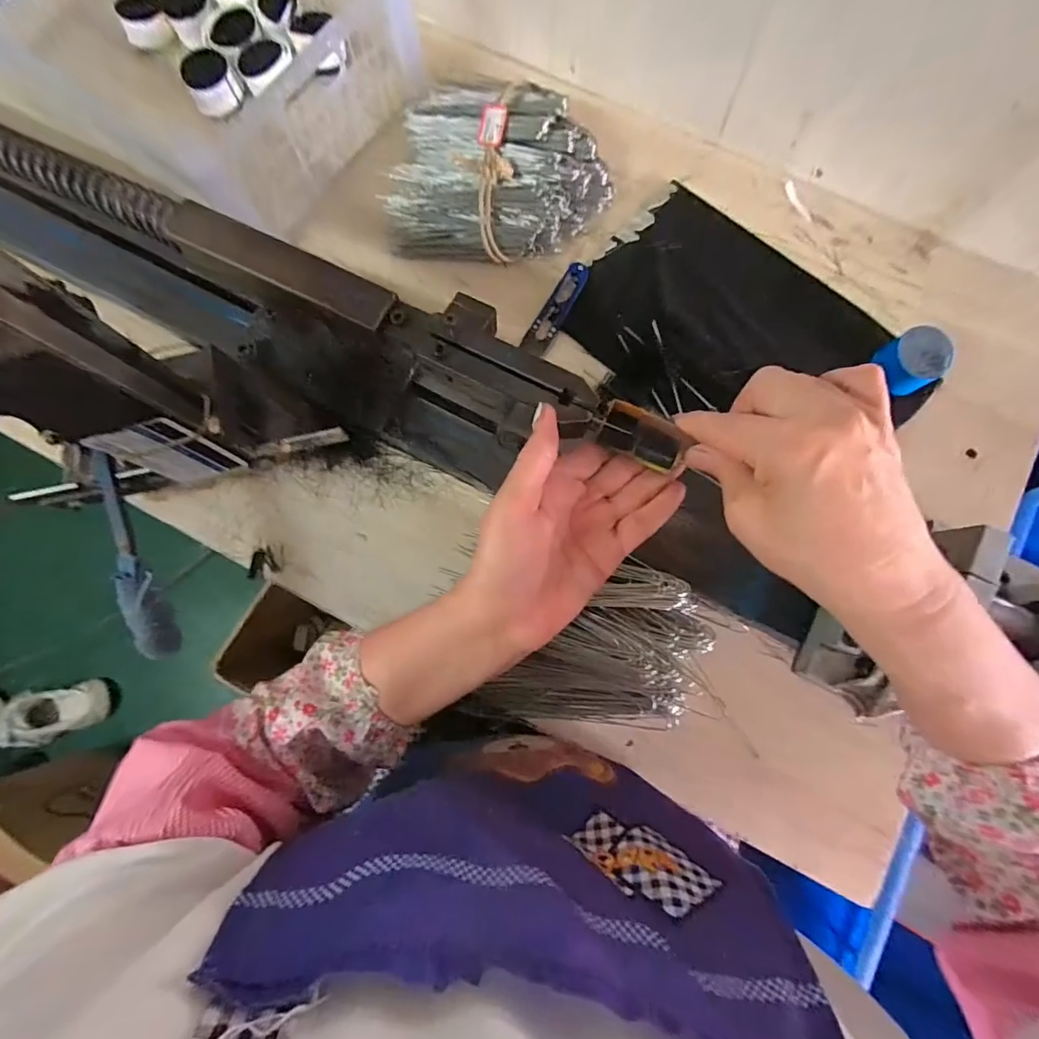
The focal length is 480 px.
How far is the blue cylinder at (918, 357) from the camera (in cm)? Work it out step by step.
Edges: (884, 376), (952, 341)
True size ≈ 6.8 cm
Apparent size = √((952 − 884)² + (376 − 341)²) = 76 px
Distance = focal length × true size ÷ apparent size = 480 × 6.8 ÷ 76 = 42.9 cm
